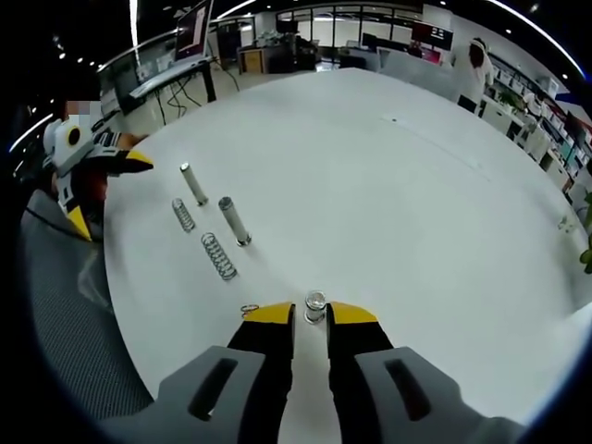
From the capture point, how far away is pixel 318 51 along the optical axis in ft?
11.726

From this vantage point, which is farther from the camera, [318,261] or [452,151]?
[452,151]

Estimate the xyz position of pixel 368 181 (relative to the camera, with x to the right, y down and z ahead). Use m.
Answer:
(0.084, -0.049, 0.238)

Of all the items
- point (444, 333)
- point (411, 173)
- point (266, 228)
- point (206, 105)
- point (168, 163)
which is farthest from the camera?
point (206, 105)

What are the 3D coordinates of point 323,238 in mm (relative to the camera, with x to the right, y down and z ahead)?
(20, 18, 189)

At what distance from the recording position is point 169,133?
386mm

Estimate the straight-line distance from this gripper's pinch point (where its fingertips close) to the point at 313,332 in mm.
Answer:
29

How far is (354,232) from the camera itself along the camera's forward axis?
19.2 cm

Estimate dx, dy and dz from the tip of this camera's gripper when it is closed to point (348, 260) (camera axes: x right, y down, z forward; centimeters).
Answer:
(3.8, -2.5, 4.8)

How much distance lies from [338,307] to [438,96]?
3.390 ft

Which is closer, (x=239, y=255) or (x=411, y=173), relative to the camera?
(x=239, y=255)

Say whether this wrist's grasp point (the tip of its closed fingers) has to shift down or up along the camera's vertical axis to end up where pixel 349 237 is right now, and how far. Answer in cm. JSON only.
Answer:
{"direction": "up", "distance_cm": 4.5}

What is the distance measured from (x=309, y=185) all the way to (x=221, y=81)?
4504 millimetres

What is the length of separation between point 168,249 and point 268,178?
15.3 cm

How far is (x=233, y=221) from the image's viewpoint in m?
0.162

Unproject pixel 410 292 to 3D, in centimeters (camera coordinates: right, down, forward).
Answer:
(9.7, 6.6, 14.9)

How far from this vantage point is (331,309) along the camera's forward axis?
9.9 cm

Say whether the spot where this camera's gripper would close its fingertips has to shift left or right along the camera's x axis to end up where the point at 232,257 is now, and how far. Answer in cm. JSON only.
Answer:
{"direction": "left", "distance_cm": 7.2}

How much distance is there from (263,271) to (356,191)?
5.56 inches

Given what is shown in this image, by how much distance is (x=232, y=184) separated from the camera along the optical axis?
24.4 cm

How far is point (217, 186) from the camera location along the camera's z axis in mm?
244

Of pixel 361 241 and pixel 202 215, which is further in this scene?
pixel 202 215

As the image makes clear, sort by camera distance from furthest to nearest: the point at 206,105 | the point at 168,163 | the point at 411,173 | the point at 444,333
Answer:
the point at 206,105, the point at 168,163, the point at 411,173, the point at 444,333

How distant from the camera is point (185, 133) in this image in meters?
0.370

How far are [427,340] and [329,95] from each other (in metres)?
0.562

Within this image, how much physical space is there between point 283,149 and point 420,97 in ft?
2.150

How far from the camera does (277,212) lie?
21.2 centimetres
